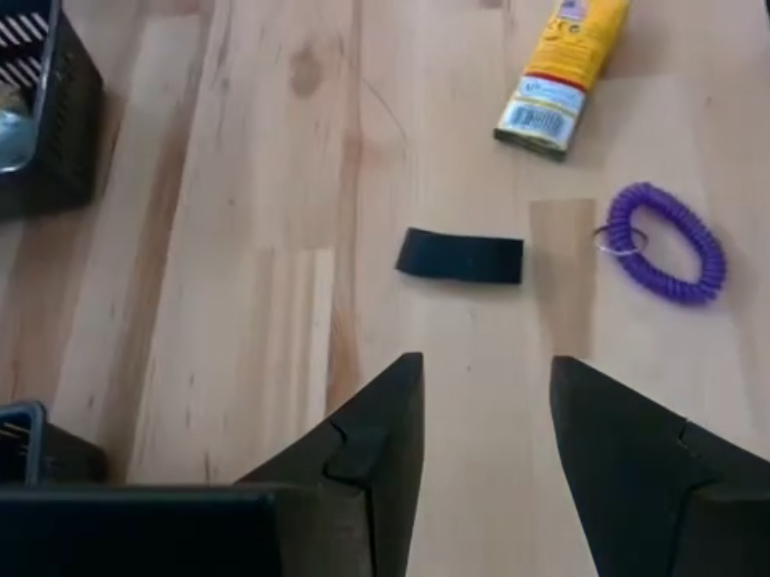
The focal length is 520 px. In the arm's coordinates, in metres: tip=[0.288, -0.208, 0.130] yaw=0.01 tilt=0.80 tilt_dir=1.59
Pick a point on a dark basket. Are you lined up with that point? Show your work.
Dark basket: at (18, 34)
Going straight down, the gripper lands at: (466, 460)
Error right in the image ≈ -0.236 m
Error up in the image ≈ 0.215 m
Image right, in the arm's axes = (cos(yaw), sin(yaw)) = (cos(0.01), sin(0.01)) = (1.000, 0.010)
Image up, in the arm's axes = (-sin(yaw), cos(yaw)) = (-0.010, 1.000)
Move = error right · image right + error up · image up = -0.236 · (1.000, 0.010) + 0.215 · (-0.010, 1.000) = (-0.238, 0.213) m
Goal = tip + move = (0.288, -0.208) + (-0.238, 0.213) = (0.050, 0.005) m
Length of the move = √((-0.238)² + 0.213²) = 0.319 m
Lined up (within 0.02 m)? 0.319 ≥ 0.02, so no
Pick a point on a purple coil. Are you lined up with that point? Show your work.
Purple coil: at (642, 194)
Going straight down, the gripper lands at: (466, 460)
Error right in the image ≈ 0.082 m
Error up in the image ≈ 0.112 m
Image right, in the arm's axes = (cos(yaw), sin(yaw)) = (cos(0.01), sin(0.01)) = (1.000, 0.010)
Image up, in the arm's axes = (-sin(yaw), cos(yaw)) = (-0.010, 1.000)
Move = error right · image right + error up · image up = 0.082 · (1.000, 0.010) + 0.112 · (-0.010, 1.000) = (0.081, 0.113) m
Goal = tip + move = (0.288, -0.208) + (0.081, 0.113) = (0.369, -0.095) m
Length of the move = √(0.081² + 0.113²) = 0.139 m
Lined up (within 0.02 m)? 0.139 ≥ 0.02, so no
